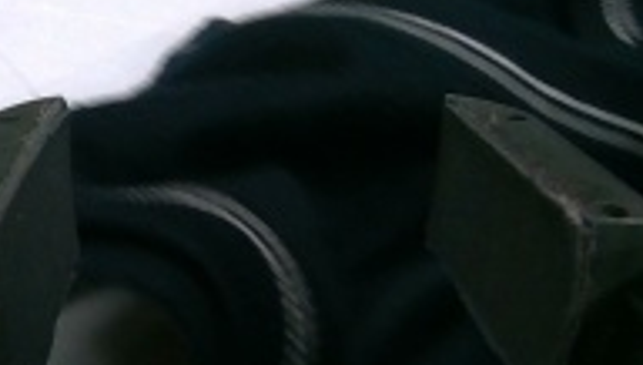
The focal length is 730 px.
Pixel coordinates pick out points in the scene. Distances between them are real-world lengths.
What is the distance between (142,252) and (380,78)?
0.243 ft

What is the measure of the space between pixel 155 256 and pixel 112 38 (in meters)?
0.143

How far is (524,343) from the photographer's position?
0.093 m

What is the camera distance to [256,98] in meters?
0.167

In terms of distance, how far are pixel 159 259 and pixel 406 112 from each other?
0.073 metres

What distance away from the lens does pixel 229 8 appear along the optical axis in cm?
27.3

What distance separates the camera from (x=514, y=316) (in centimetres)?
9.6

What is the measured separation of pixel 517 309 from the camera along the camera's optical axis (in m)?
0.096

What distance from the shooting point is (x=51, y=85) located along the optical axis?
0.764 ft

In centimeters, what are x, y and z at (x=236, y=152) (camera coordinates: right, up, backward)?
(-2.0, 0.7, -16.4)

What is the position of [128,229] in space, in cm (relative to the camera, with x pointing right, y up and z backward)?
(-3.7, -0.9, -13.4)

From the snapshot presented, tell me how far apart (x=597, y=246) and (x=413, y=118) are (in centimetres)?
9.7

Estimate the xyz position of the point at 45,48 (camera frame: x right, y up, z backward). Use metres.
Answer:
(-0.097, 0.047, -0.244)

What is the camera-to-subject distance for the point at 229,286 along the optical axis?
0.429 ft

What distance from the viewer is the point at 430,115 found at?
17.9cm

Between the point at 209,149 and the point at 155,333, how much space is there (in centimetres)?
5.4

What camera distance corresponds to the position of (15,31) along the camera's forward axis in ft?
0.810
